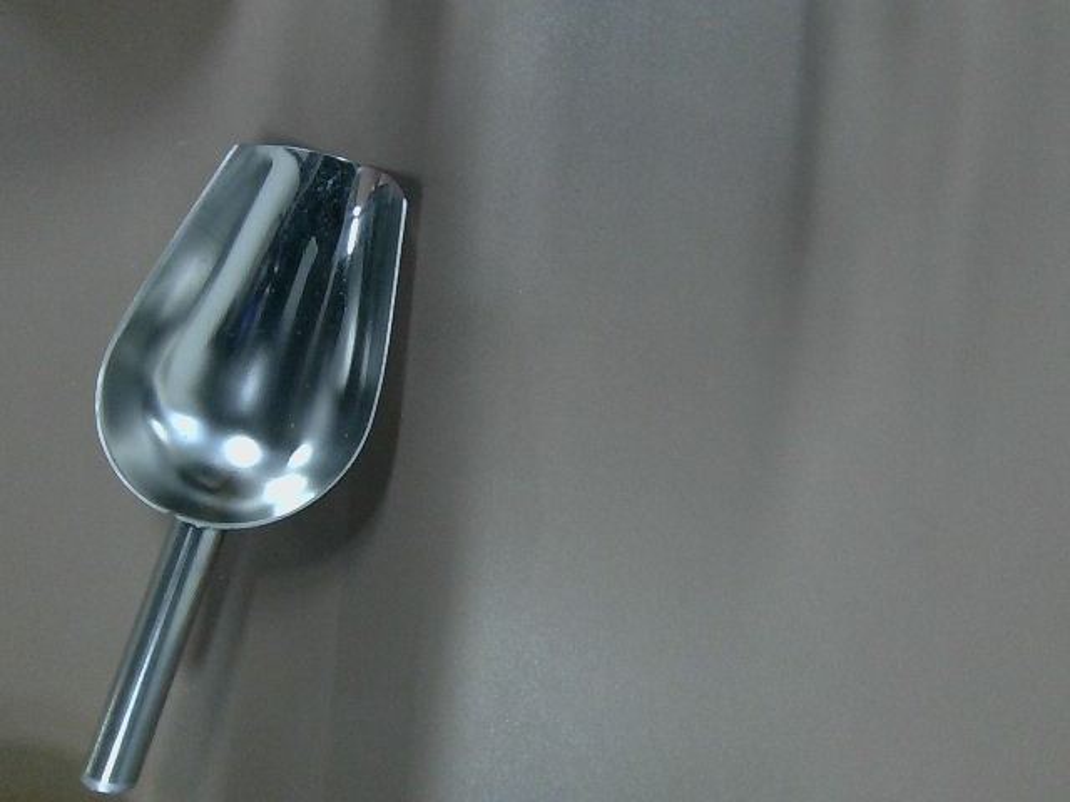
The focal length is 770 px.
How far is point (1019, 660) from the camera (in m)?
0.288
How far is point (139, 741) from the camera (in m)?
0.243
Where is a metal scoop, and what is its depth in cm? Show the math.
Position in the image: (239, 383)
Opposite edges: (96, 401), (292, 512)
Apparent size = √((292 - 96)² + (512 - 401)²) = 225 px
Physical size ≈ 7.3 cm
Depth = focal length × physical size / apparent size = 770 × 7.3 / 225 = 25.0 cm
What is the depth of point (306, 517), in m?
0.292
